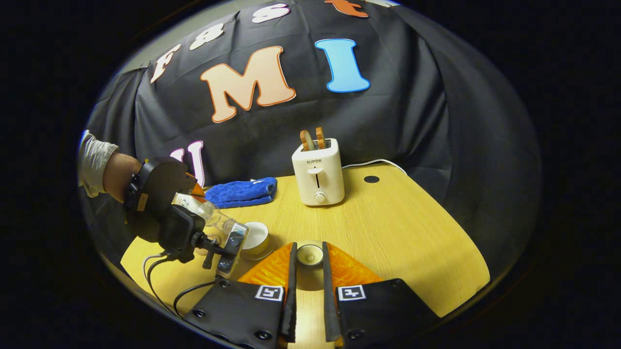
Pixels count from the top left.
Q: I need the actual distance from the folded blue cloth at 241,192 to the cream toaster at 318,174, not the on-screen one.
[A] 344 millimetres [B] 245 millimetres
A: [A] 344 millimetres
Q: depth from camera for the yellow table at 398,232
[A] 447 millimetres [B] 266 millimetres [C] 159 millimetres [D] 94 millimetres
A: [B] 266 millimetres
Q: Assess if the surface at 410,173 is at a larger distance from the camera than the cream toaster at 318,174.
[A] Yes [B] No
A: [A] Yes
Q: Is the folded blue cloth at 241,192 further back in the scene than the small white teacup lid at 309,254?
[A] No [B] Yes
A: [B] Yes
